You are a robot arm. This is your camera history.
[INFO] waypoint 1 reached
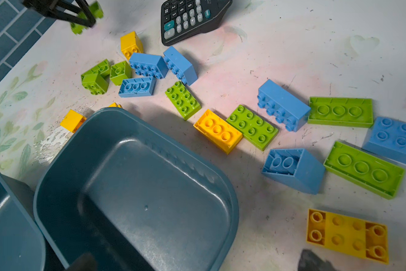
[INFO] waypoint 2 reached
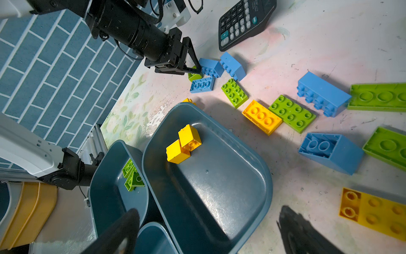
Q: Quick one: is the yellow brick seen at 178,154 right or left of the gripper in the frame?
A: left
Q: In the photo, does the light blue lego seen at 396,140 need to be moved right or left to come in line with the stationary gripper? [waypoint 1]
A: left
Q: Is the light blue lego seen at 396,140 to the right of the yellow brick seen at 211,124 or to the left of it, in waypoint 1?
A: right
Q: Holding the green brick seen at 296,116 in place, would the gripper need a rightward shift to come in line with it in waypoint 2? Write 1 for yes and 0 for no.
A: 1
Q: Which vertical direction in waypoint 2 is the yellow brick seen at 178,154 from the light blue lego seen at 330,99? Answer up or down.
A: down
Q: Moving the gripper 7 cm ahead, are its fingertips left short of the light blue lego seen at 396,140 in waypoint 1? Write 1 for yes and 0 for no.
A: 1
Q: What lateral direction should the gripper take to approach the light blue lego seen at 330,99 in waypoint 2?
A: right
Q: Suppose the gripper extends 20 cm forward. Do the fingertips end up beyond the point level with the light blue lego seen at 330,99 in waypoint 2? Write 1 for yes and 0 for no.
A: 1
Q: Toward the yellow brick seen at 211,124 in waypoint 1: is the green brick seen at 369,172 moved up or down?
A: up
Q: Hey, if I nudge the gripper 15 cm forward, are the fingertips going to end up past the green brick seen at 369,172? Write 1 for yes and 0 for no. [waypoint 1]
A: 1
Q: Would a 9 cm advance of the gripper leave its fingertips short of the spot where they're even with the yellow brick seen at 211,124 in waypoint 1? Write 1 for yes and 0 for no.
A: 1
